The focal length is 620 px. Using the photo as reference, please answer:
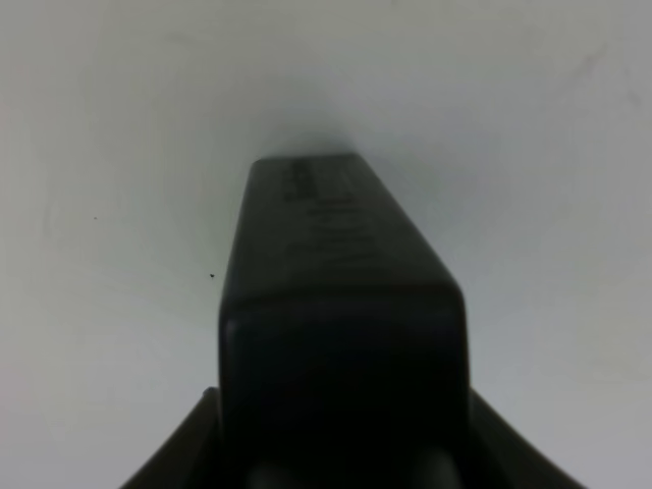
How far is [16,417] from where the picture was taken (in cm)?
16.7

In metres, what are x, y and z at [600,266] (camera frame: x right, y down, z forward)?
(0.082, 0.008, 0.187)

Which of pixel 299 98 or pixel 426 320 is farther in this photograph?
pixel 299 98

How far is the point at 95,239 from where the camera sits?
6.21 inches

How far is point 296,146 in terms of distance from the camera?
160 mm

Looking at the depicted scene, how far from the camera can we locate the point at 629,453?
0.21 m

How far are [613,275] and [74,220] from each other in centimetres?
15.4

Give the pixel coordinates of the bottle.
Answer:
(336, 295)

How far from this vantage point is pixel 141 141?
0.15 meters

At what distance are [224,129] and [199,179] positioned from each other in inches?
0.56

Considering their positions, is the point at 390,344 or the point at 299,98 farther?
the point at 299,98

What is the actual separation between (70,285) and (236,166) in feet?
0.17

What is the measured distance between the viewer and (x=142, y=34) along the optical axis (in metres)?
0.15

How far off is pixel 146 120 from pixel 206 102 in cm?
1.5

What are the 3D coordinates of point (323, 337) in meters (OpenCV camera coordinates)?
(0.000, 0.013, 0.081)

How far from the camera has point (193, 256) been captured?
0.535 ft

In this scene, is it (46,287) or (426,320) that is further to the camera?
(46,287)

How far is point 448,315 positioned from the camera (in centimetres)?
8.2
